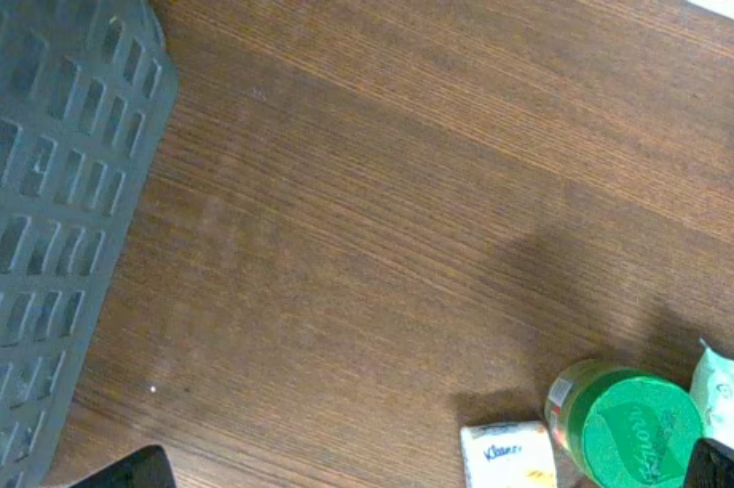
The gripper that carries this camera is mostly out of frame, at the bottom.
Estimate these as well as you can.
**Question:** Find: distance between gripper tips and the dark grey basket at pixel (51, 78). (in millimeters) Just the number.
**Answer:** 247

